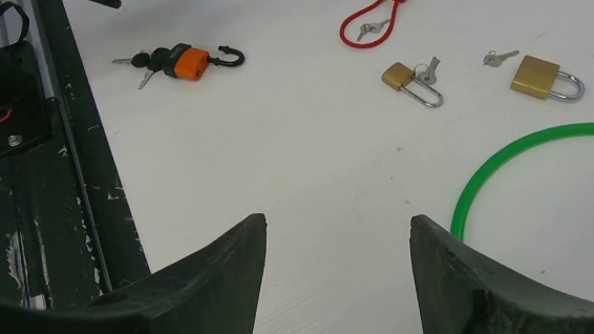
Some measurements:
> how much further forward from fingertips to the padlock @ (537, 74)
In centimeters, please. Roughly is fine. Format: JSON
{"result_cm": 29}
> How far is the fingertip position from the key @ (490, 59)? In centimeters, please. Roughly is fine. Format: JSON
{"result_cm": 40}
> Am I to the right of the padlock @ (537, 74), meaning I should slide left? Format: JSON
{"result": false}
